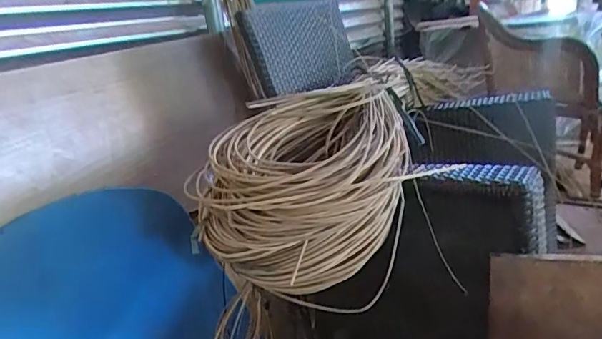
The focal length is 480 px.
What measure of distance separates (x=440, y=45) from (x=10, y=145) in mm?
1942

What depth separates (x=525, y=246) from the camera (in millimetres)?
709

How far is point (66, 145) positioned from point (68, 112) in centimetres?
5.4

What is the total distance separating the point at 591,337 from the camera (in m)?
0.719

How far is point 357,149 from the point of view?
0.625 metres

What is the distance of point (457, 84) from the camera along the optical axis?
1.419 meters

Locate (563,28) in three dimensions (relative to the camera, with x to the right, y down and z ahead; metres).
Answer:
(1.168, -0.625, 2.128)

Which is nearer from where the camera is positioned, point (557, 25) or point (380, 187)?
point (380, 187)

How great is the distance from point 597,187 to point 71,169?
1874 mm

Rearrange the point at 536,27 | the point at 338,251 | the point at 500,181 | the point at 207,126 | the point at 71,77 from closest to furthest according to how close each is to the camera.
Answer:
the point at 338,251 < the point at 500,181 < the point at 71,77 < the point at 207,126 < the point at 536,27

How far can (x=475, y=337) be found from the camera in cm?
94.4

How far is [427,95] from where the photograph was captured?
127.4 cm

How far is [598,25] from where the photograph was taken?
2.153 m

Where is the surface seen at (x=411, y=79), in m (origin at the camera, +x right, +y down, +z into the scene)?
(0.250, -0.205, 1.084)

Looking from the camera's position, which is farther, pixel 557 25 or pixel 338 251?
pixel 557 25

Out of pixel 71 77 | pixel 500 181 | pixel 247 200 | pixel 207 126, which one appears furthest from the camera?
pixel 207 126

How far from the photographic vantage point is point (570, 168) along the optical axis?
2126 mm

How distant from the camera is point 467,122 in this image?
1130 mm

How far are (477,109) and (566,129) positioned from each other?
4.844ft

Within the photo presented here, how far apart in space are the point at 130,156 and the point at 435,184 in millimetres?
535

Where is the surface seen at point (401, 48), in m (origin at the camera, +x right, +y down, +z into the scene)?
(0.539, -0.647, 2.570)

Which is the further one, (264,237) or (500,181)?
(500,181)

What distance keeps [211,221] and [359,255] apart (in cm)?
20.2
